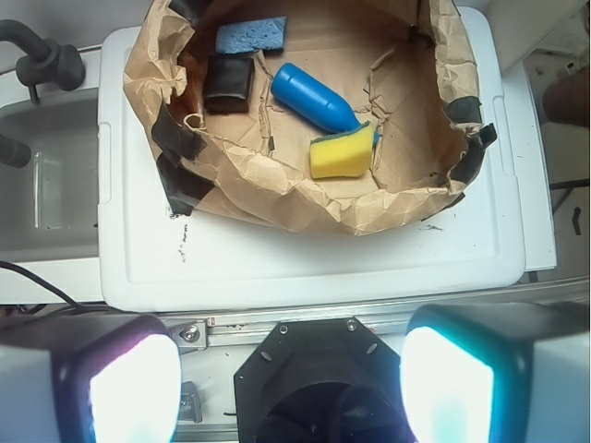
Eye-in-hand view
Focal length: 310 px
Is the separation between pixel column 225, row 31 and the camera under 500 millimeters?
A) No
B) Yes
B
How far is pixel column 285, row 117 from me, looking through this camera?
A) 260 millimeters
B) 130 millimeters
A
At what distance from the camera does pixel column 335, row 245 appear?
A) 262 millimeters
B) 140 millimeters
A
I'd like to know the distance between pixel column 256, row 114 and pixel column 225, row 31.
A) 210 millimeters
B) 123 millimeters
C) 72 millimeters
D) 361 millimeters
C
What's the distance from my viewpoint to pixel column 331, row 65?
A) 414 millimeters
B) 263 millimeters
B
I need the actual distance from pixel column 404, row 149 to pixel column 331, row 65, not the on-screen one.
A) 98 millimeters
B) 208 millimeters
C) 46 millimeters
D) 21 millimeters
A
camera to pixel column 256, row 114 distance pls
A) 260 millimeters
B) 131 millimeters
A
